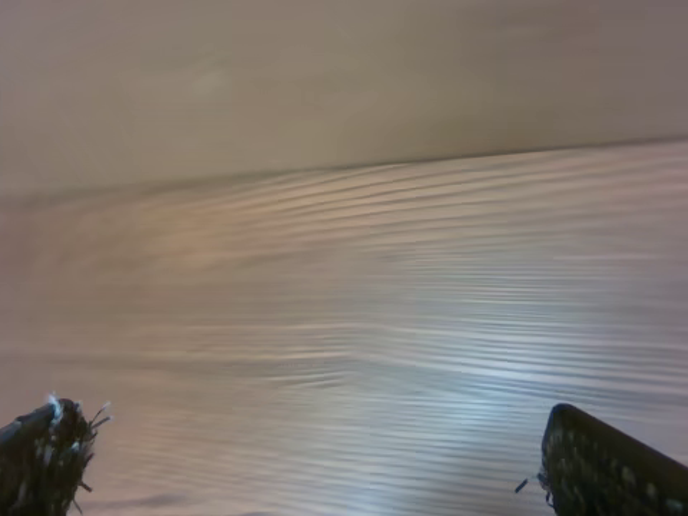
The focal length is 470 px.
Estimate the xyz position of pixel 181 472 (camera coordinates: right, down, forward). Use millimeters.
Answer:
(-114, 151, 320)

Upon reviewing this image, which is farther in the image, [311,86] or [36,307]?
[36,307]

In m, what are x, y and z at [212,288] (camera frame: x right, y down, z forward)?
(-0.107, 0.025, 0.373)

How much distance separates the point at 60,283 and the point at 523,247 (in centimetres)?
40.0

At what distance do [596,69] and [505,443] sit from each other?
22.6 centimetres

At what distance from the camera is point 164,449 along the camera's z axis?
0.330m

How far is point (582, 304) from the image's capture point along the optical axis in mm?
297

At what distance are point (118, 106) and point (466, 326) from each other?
0.975 feet

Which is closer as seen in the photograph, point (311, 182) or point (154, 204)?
point (311, 182)

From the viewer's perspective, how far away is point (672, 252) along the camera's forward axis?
296 mm

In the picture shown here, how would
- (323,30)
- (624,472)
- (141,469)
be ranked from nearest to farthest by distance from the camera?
(624,472) < (323,30) < (141,469)

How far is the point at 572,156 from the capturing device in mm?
337

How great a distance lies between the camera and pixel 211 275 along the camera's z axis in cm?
37.8

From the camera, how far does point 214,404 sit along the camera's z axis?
0.334m

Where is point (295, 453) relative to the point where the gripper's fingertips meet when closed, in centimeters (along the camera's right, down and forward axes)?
(-2.7, 9.5, 21.1)

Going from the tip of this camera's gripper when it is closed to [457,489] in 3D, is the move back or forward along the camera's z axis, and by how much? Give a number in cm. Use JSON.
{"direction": "forward", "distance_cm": 18.0}

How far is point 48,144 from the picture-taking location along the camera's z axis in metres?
0.389

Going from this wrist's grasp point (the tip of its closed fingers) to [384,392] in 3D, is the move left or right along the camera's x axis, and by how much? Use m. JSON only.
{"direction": "right", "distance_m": 0.032}

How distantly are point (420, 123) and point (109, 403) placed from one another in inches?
12.56

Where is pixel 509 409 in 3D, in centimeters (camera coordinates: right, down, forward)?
(9.9, 9.1, 28.5)

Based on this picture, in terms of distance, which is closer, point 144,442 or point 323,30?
point 323,30

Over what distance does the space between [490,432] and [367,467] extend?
0.078m

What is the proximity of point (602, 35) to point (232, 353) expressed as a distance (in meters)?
0.308

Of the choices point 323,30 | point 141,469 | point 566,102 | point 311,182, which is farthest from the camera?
point 311,182

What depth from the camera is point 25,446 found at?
2.81 inches

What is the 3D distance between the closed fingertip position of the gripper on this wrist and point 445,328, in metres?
0.230

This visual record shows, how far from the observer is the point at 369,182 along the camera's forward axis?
37.4 centimetres
